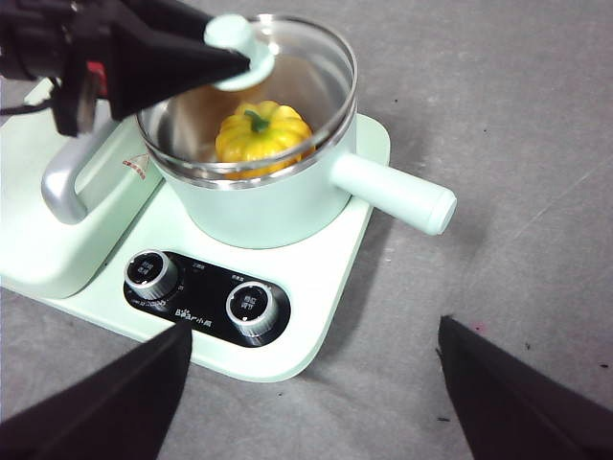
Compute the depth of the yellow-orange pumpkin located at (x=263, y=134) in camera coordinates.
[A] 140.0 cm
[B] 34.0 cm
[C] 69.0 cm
B

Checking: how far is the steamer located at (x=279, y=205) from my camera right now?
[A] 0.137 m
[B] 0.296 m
B

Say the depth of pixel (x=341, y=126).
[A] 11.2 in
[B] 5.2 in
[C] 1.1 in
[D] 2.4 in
A

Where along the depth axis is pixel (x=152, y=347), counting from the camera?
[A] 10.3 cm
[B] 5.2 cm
A

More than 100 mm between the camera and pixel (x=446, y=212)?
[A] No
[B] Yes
B

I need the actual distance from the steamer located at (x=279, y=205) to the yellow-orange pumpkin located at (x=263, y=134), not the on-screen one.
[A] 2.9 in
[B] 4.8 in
A

